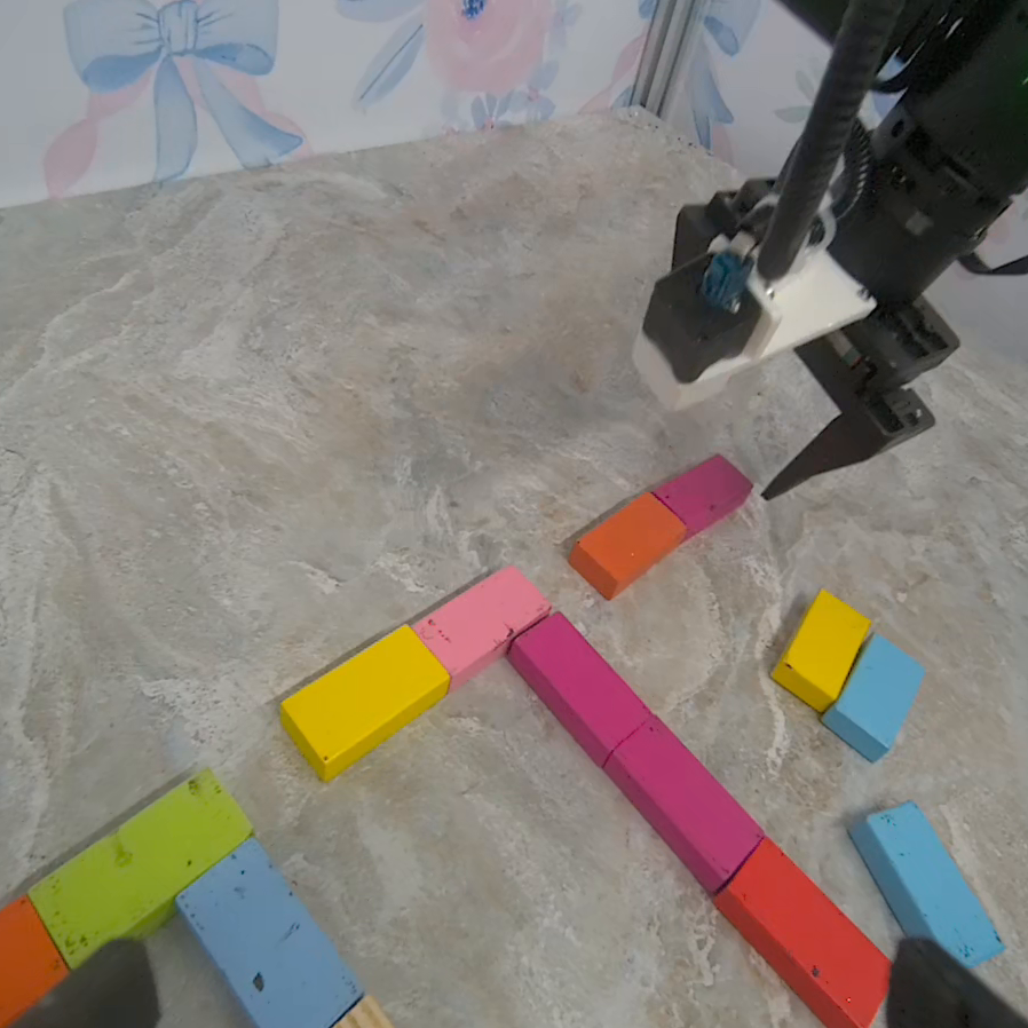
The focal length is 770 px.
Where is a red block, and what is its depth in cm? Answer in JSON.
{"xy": [787, 917], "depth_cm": 28.1}
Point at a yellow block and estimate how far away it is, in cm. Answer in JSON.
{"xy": [382, 688], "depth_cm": 30.4}
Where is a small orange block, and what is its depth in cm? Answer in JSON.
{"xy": [642, 531], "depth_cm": 39.2}
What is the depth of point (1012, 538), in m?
0.48
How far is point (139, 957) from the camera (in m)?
0.09
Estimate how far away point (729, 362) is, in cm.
28.8
